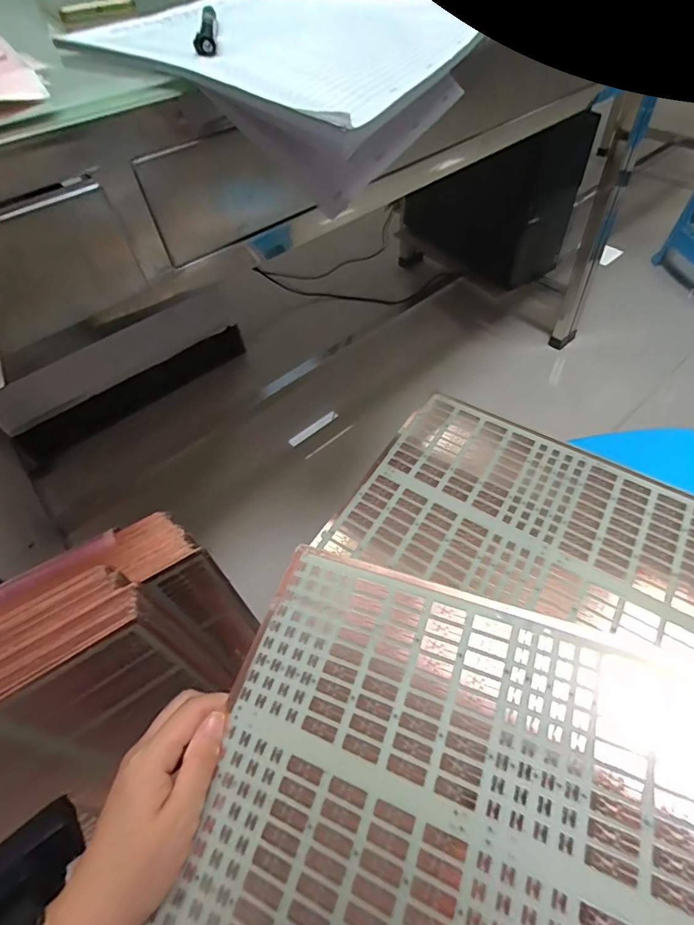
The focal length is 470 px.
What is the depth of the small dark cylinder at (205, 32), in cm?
37.4
